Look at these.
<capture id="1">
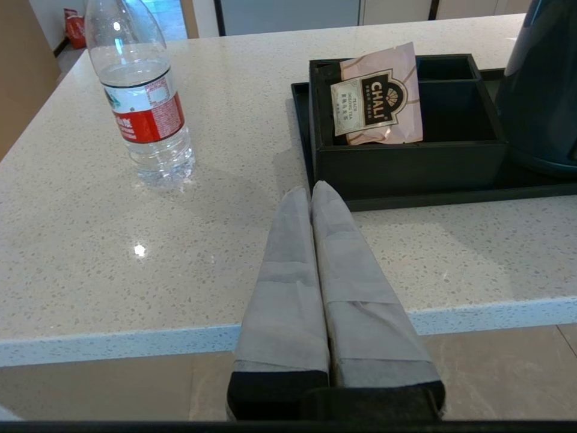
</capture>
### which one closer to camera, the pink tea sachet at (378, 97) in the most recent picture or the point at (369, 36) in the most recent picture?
The pink tea sachet at (378, 97) in the most recent picture sits closer.

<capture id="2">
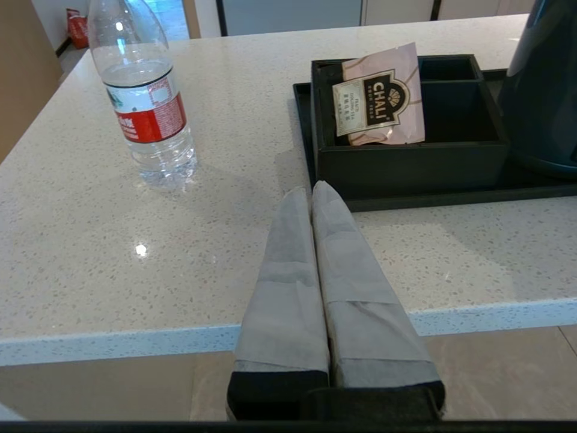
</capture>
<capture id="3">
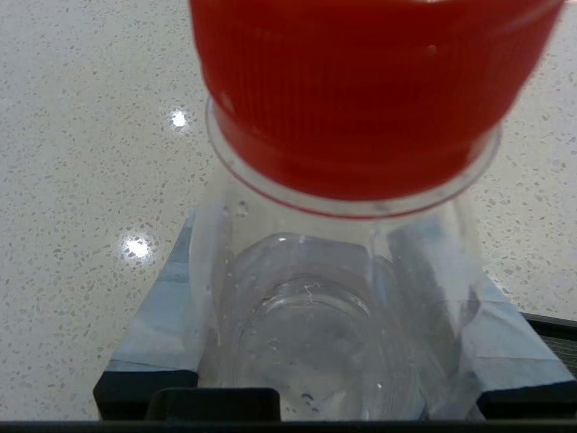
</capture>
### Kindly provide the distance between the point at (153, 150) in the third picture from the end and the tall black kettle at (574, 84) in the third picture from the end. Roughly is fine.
Approximately 37cm.

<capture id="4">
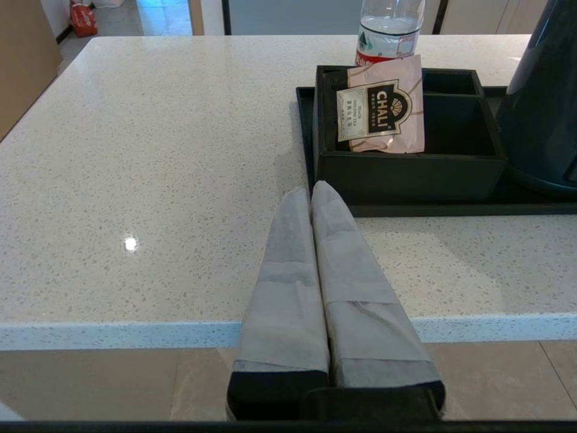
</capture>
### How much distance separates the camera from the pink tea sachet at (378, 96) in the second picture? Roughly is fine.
The camera is 36cm from the pink tea sachet at (378, 96) in the second picture.

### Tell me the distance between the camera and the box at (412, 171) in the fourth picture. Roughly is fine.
Depth: 35cm.

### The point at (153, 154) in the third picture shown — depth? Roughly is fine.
Maybe 30cm.

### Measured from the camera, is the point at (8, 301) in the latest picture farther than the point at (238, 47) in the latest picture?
No

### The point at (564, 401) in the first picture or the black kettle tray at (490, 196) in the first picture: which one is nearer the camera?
Looks like the black kettle tray at (490, 196) in the first picture.

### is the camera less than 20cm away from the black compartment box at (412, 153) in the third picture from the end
No

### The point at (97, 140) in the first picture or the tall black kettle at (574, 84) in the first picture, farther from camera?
The point at (97, 140) in the first picture is deeper.

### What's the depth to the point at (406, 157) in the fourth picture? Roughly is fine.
Around 34cm.

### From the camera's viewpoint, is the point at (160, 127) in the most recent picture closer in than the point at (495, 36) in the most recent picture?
Yes

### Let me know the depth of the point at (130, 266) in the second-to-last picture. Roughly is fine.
About 26cm.

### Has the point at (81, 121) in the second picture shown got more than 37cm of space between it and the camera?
Yes

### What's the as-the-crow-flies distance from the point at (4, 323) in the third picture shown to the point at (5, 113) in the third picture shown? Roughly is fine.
~18cm

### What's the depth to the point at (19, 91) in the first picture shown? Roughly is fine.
The camera is 202cm from the point at (19, 91) in the first picture shown.

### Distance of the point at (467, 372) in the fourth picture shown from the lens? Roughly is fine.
116cm or so.

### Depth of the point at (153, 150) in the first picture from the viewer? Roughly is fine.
Roughly 35cm from the viewpoint.

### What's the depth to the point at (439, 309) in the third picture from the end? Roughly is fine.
Its depth is about 30cm.

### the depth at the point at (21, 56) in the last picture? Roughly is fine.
Looks like 202cm.

